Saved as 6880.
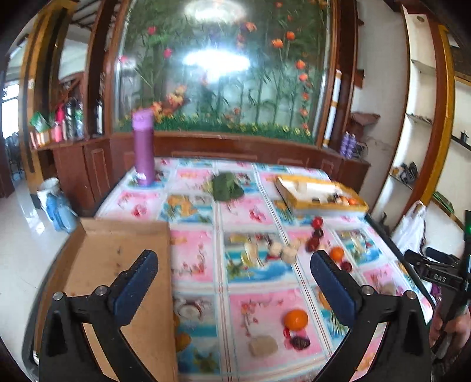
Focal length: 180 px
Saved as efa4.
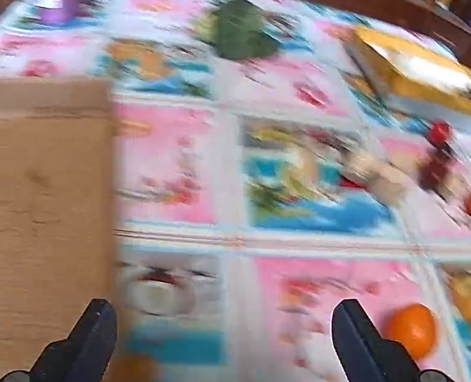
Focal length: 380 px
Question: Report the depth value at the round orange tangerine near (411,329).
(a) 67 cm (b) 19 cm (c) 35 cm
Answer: (b)

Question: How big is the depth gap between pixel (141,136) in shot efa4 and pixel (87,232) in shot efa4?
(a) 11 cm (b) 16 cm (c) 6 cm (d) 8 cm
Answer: (d)

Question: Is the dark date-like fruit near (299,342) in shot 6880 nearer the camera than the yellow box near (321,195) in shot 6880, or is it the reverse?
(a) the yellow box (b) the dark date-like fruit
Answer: (b)

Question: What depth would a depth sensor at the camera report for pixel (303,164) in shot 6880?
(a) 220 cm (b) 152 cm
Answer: (b)

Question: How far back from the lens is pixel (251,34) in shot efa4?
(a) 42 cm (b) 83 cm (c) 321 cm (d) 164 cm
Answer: (a)

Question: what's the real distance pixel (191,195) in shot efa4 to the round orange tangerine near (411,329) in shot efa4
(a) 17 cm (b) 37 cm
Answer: (a)

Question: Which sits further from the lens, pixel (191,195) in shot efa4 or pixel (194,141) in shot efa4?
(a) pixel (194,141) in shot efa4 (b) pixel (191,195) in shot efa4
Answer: (a)

